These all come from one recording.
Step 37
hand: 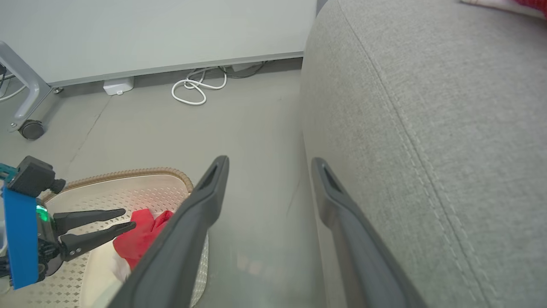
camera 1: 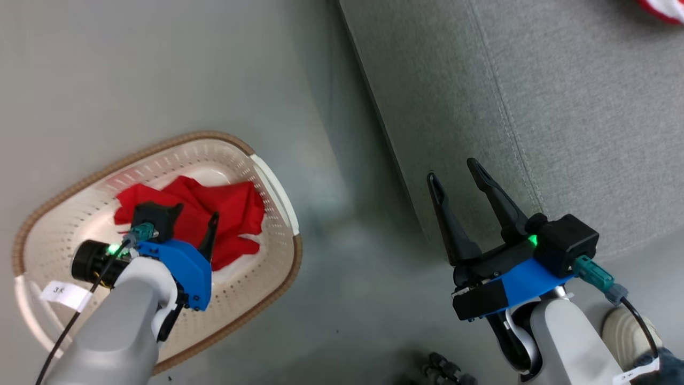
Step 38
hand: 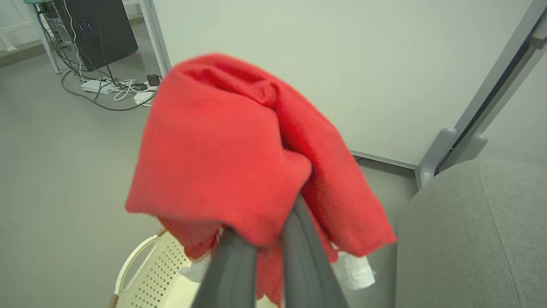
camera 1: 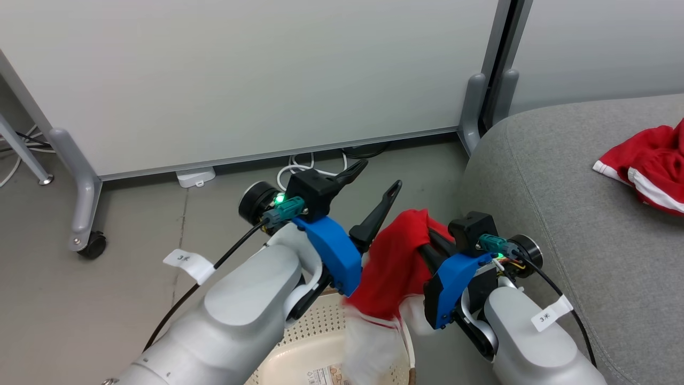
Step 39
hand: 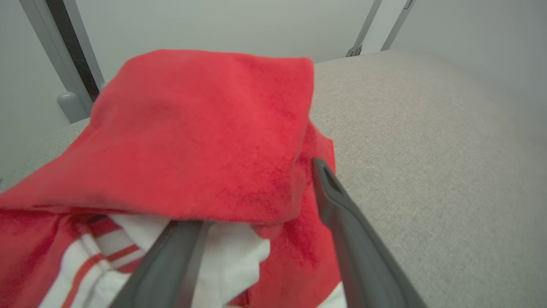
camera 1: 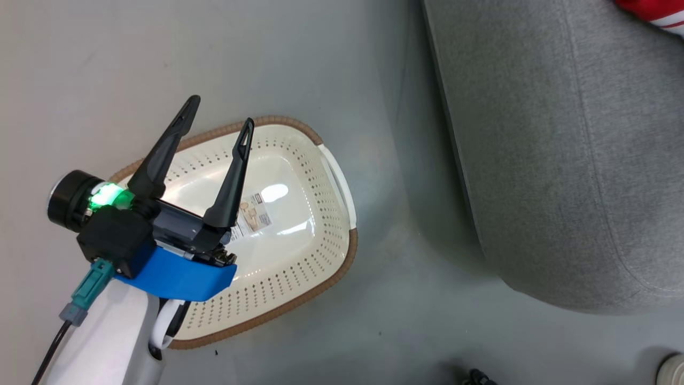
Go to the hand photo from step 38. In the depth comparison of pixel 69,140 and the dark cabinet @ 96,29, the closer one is pixel 69,140.
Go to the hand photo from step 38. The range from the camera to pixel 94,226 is 0.60 m.
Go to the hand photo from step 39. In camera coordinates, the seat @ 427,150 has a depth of 0.29 m.
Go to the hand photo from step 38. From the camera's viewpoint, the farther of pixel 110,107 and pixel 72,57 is pixel 72,57.
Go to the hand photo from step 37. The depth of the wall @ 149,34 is 0.58 m.
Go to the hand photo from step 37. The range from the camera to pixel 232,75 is 0.74 m.
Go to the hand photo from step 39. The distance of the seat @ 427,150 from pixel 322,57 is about 0.75 m.
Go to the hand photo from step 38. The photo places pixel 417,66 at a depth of 0.50 m.
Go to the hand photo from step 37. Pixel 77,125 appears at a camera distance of 0.65 m.
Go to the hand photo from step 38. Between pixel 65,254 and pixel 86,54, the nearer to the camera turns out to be pixel 65,254.
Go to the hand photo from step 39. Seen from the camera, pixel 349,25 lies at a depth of 0.88 m.
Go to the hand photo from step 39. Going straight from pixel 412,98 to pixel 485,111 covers 0.20 m.
